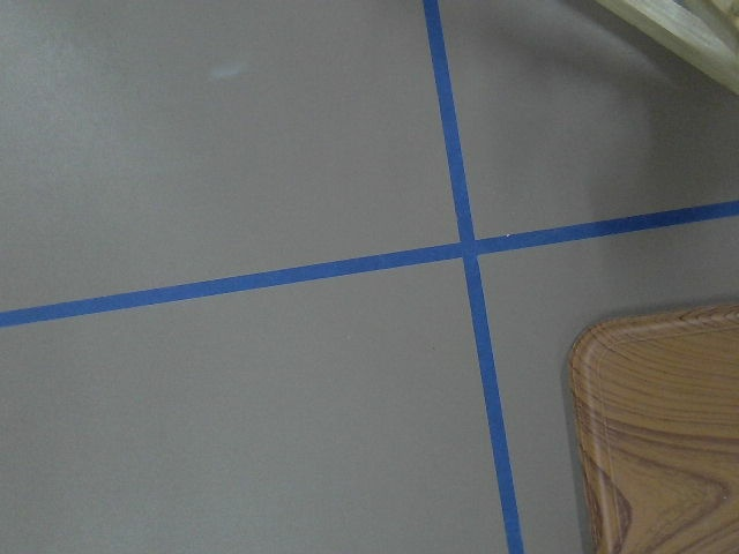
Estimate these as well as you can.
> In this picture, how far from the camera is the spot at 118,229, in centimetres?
Close to 35.9 centimetres.
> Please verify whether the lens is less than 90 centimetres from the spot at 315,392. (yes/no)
yes
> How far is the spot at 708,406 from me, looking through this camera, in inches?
Estimated at 13.2 inches.
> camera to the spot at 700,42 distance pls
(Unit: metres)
The spot at 700,42 sits about 0.342 metres away.
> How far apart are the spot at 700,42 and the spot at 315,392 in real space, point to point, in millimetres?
Estimated: 337 millimetres.
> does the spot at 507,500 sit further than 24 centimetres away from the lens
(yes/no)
yes
